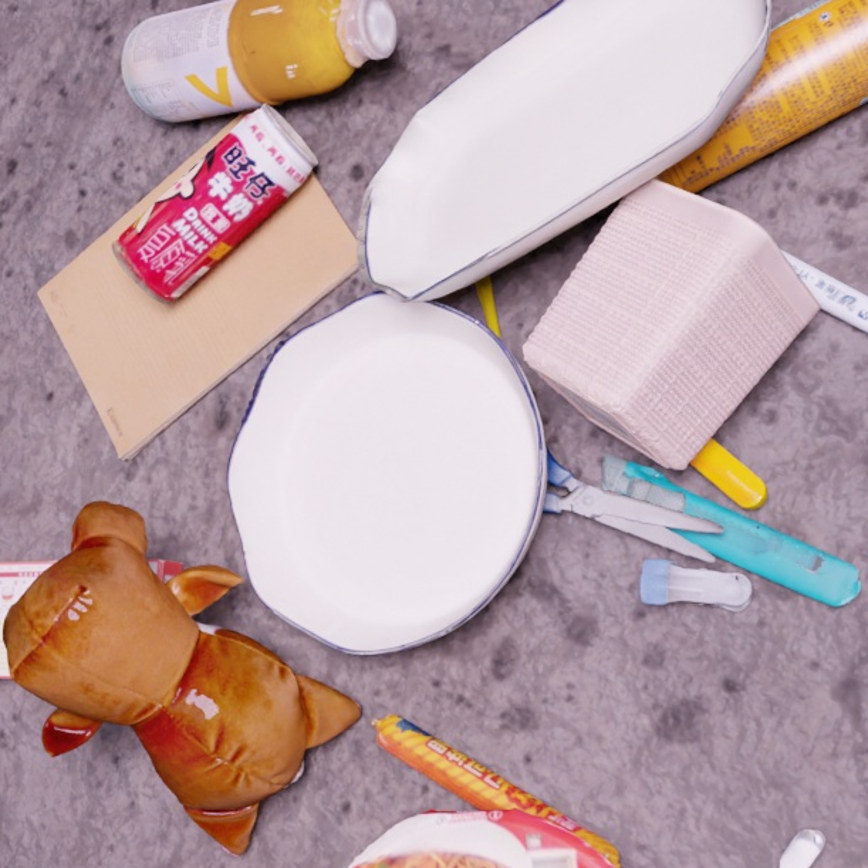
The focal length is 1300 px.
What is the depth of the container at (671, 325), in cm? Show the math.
Endpoints: (749, 218), (582, 415)
Real size ≈ 13.1 cm
Size in pixels = √((749 − 582)² + (415 − 218)²) = 258 px
Depth = focal length × real size ÷ size in pixels = 1300 × 13.1 ÷ 258 = 66.0 cm
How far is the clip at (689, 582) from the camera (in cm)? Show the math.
Endpoints: (639, 581), (752, 589)
Real size ≈ 5.9 cm
Size in pixels = √((752 − 639)² + (589 − 581)²) = 113 px
Depth = focal length × real size ÷ size in pixels = 1300 × 5.9 ÷ 113 = 67.9 cm
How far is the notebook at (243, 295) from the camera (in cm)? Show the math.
Endpoints: (78, 377), (317, 177)
Real size ≈ 20.5 cm
Size in pixels = √((317 − 78)² + (377 − 177)²) = 312 px
Depth = focal length × real size ÷ size in pixels = 1300 × 20.5 ÷ 312 = 85.4 cm
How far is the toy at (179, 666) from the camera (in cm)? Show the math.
Endpoints: (30, 585), (299, 777)
Real size ≈ 18.8 cm
Size in pixels = √((299 − 30)² + (777 − 585)²) = 330 px
Depth = focal length × real size ÷ size in pixels = 1300 × 18.8 ÷ 330 = 74.1 cm
